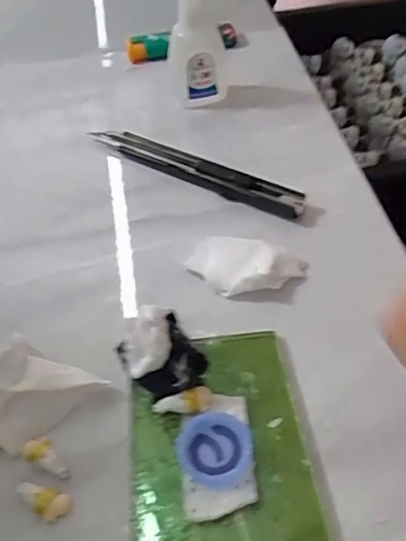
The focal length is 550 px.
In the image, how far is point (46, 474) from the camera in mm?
211

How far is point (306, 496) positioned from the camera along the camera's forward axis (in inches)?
7.69

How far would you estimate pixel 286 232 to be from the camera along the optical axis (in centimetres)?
28.0

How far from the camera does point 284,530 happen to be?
0.19m

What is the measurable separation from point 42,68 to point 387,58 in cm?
43.0

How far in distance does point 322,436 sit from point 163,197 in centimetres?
15.8

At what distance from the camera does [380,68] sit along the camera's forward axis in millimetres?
628

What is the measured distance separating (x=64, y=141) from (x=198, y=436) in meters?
0.21

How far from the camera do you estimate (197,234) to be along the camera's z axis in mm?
283

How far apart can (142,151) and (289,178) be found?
0.09 meters

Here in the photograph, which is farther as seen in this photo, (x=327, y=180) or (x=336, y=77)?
(x=336, y=77)

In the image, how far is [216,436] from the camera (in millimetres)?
209

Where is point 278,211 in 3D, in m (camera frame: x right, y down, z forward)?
(0.040, -0.031, 0.287)

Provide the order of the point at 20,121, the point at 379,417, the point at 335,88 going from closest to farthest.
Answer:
the point at 379,417 → the point at 20,121 → the point at 335,88

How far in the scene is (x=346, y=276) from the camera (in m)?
0.26

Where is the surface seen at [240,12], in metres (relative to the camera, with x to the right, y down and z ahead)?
(0.028, -0.193, 0.411)

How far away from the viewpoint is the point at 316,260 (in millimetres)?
268

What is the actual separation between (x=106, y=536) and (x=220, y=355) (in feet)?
0.26

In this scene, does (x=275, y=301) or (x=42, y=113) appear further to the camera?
(x=42, y=113)

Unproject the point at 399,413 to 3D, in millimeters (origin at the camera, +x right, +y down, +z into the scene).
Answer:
(76, 55, 210)

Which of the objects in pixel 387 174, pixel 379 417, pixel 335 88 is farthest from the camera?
pixel 335 88

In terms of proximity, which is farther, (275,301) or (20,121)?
(20,121)

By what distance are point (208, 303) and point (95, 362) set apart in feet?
0.18
